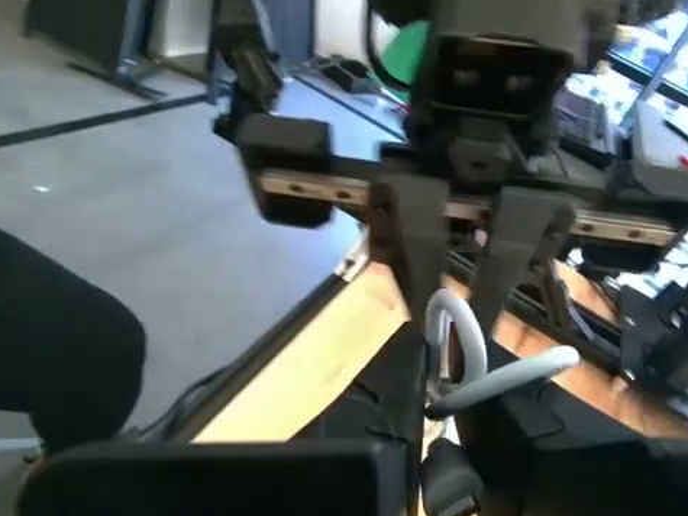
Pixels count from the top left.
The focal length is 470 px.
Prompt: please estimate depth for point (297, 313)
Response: 0.44 metres

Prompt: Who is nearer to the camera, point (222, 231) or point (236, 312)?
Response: point (236, 312)

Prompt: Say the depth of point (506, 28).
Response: 0.14 metres

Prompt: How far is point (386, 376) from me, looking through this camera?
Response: 0.08 metres

